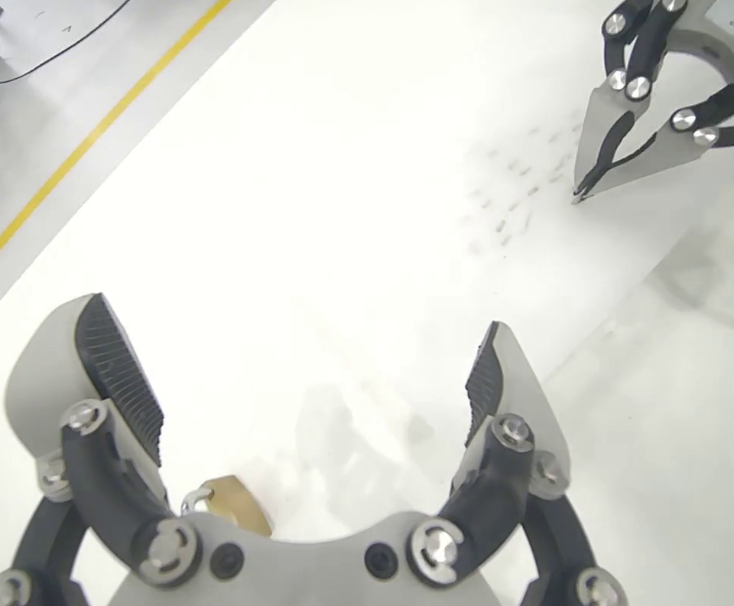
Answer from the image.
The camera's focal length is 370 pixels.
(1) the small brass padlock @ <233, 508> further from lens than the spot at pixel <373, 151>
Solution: No.
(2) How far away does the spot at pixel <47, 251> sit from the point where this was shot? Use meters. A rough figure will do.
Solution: 0.33 m.
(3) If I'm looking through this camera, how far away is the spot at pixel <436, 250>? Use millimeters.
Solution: 258 mm.
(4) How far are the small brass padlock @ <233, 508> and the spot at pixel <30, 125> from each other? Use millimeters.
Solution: 2707 mm.
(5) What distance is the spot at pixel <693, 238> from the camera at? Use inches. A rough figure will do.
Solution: 9 in.
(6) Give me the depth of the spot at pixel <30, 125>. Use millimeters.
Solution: 1791 mm.
